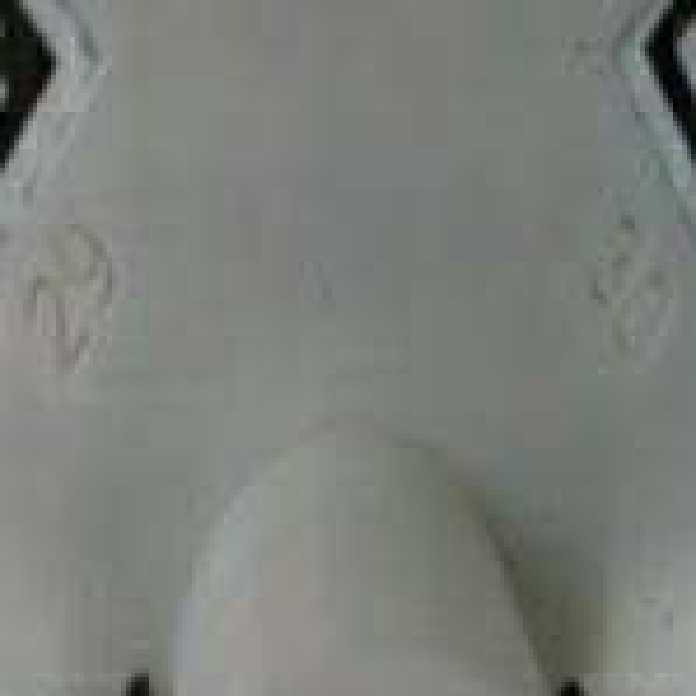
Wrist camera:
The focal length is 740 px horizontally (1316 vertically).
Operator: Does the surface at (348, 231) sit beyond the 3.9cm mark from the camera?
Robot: Yes
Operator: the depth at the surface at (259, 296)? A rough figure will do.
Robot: 8cm
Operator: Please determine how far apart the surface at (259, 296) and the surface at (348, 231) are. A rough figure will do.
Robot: 1cm
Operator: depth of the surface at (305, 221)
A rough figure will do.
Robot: 8cm
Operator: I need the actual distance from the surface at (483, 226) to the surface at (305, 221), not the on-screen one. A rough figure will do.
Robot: 2cm
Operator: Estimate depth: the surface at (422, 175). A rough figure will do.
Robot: 8cm
